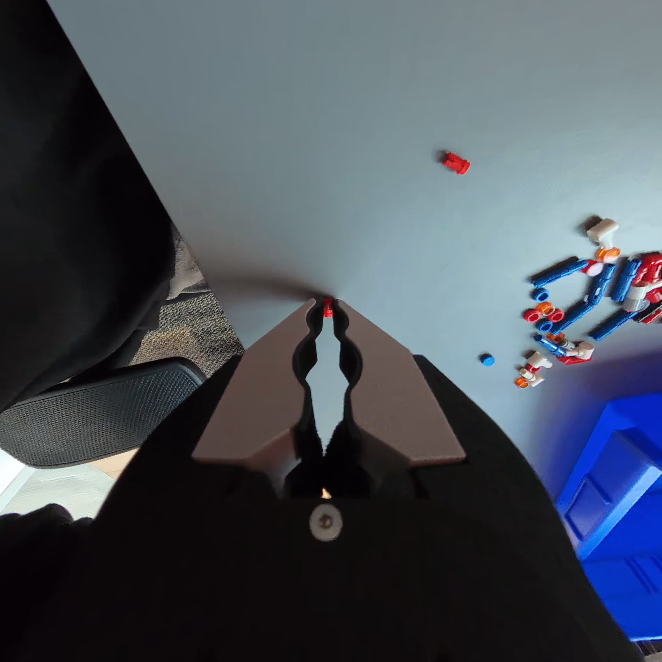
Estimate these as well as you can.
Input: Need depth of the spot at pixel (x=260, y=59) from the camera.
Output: Around 9.7 cm
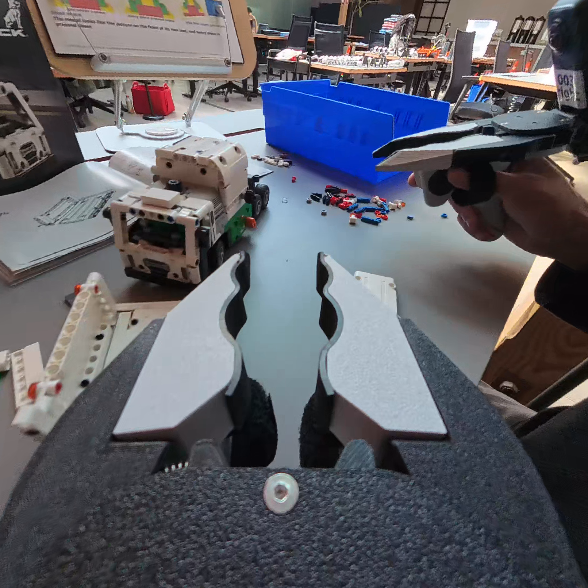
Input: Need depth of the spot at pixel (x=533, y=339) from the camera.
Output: Around 80.5 cm
